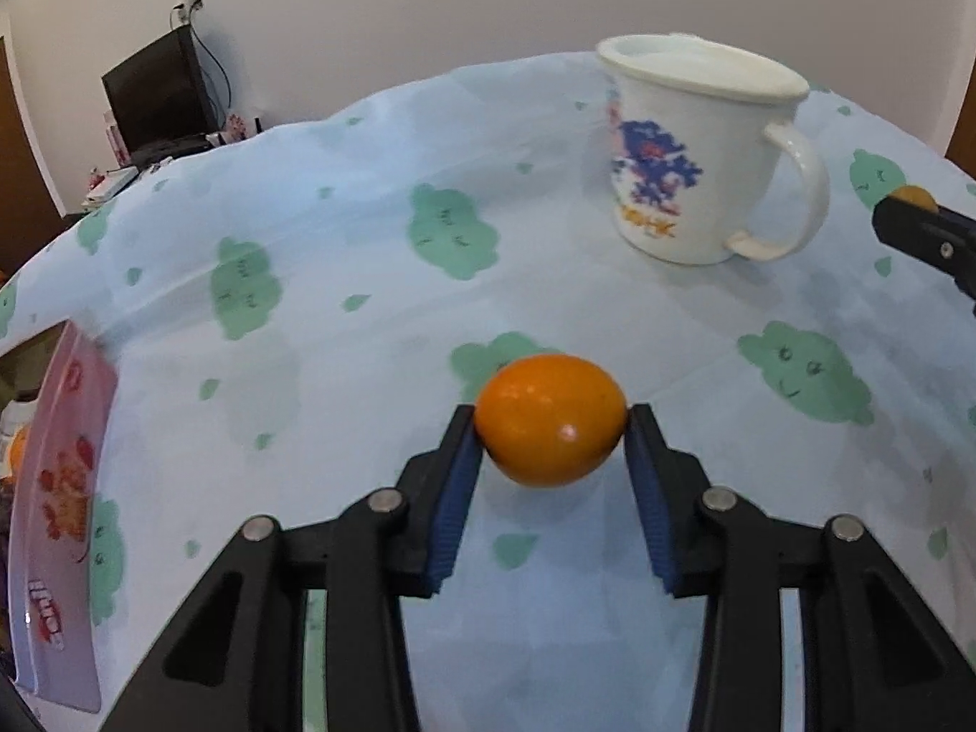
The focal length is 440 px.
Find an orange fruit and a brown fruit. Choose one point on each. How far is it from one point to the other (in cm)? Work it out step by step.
Orange fruit: at (550, 420), depth: about 9.9 cm
Brown fruit: at (913, 194), depth: about 12.1 cm
Offset in the image plane: about 15.3 cm
Depth offset = 12.1 - 9.9 = 2.2 cm
Total distance = sqrt(offset in the image plane^2 + depth offset^2) = sqrt(15.3^2 + 2.2^2) = 15.5 cm
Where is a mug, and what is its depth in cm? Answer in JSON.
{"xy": [699, 159], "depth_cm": 16.6}
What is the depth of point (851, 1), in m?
0.743
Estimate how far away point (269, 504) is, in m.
0.122
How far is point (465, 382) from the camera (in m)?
0.163
